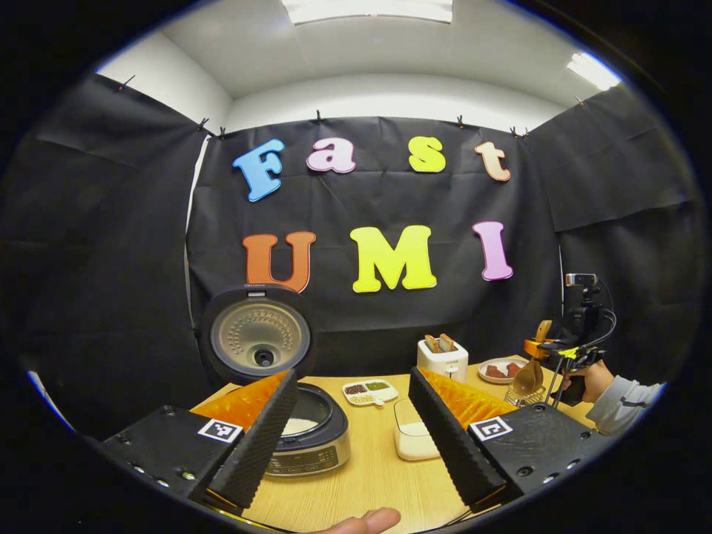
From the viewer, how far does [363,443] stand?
1.161 feet

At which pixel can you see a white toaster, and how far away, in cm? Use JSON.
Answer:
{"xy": [443, 359], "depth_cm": 52.6}

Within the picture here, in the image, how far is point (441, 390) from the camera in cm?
10.6

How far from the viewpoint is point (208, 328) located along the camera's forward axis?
14.37 inches

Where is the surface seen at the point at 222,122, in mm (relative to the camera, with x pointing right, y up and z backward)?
(-986, 1209, -1205)

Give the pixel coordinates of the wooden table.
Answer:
(368, 482)

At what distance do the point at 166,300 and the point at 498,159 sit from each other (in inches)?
66.16

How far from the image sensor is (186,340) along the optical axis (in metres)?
0.765

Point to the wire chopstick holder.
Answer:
(524,400)

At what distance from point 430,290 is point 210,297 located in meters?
0.886

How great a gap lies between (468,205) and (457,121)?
70.8 cm

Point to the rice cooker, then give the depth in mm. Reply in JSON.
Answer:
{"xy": [313, 441], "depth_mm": 247}

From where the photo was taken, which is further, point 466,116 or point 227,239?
point 466,116

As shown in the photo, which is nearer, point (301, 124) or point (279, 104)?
point (301, 124)

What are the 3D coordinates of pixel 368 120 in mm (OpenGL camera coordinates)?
(61, 826, -963)

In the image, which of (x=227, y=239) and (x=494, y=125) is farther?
(x=494, y=125)

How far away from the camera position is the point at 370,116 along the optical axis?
103.9 centimetres

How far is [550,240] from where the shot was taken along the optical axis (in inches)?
31.86

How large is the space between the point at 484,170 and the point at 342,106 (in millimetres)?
898

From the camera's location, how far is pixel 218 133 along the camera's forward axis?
941 mm

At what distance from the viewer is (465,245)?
87.4 cm
